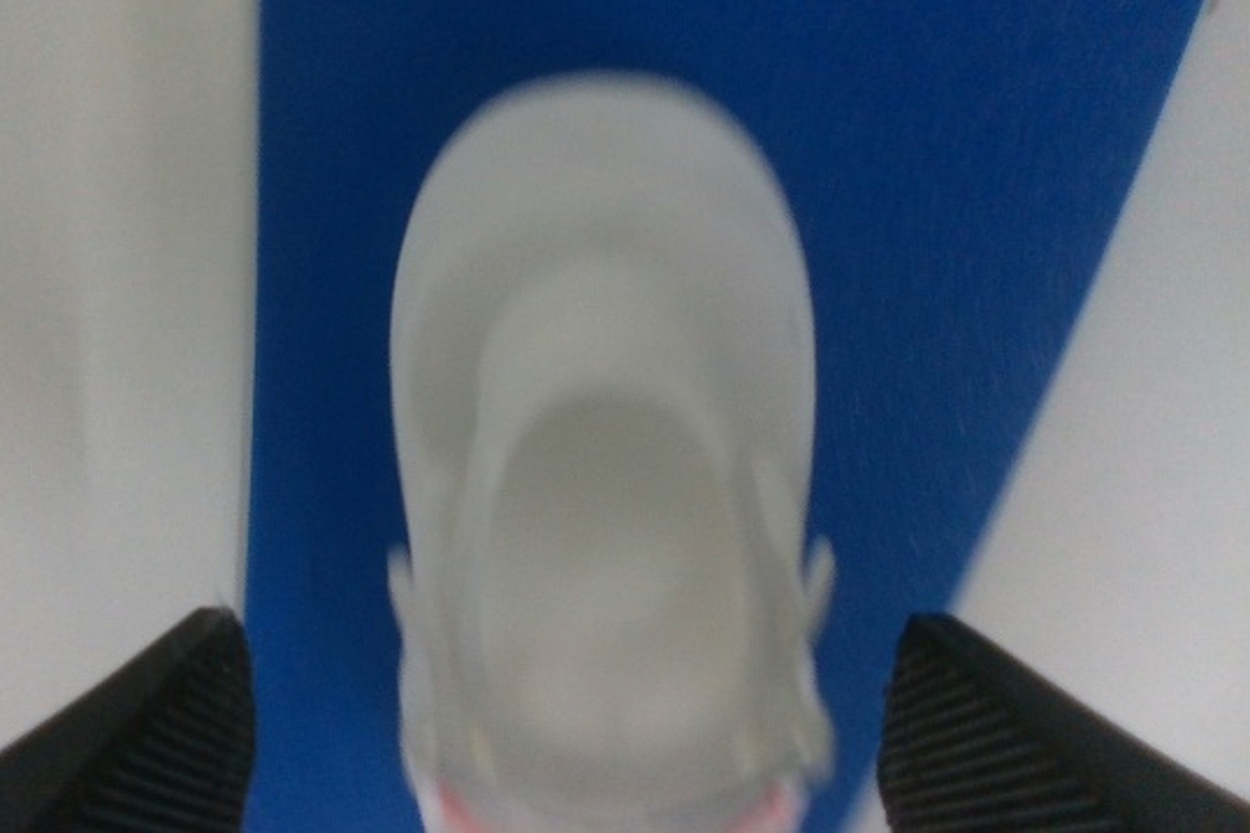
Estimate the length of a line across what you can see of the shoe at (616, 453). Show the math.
True size ≈ 5.4 cm
Opposite edges: (397, 453), (810, 453)
Apparent size = 810 − 397 = 413 px
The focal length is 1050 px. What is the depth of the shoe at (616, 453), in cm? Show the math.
Depth = focal length × true size / apparent size = 1050 × 5.4 / 413 = 13.7 cm
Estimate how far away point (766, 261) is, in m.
0.127
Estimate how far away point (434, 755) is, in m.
0.160
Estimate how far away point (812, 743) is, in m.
0.157
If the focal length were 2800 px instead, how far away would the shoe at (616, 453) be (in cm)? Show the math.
Depth = focal length × true size / apparent size = 2800 × 5.4 / 413 = 36.6 cm
